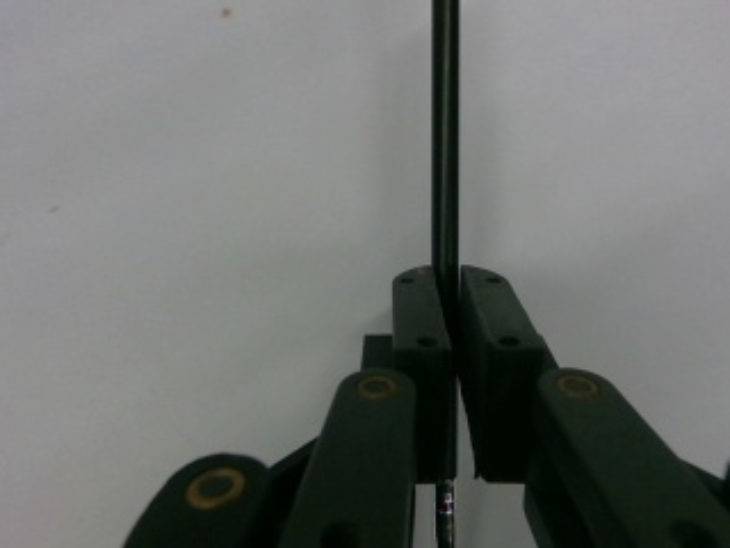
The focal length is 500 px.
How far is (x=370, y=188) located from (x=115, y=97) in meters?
0.070

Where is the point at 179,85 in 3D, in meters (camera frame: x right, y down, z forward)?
(-0.048, -0.049, 0.133)

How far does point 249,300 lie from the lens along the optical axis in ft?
0.433

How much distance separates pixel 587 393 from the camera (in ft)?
0.212

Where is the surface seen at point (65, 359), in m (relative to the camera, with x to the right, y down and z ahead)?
(-0.077, 0.022, 0.133)

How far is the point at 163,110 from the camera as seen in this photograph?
0.437 feet

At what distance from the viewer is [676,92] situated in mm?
128

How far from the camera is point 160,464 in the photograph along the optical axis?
0.132m

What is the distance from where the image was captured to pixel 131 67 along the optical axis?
0.134m

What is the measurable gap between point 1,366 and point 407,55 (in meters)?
0.132

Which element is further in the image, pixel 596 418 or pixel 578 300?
pixel 578 300

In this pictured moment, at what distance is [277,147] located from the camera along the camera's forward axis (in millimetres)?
132

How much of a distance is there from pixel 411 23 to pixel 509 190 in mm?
52

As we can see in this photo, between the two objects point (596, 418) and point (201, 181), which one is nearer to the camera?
point (596, 418)

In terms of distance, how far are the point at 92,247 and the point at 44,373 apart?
0.034m

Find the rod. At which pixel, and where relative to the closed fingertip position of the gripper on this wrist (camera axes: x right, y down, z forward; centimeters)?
(445,126), offset (-0.4, -3.5, -2.2)

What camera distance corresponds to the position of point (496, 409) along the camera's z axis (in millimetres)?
74
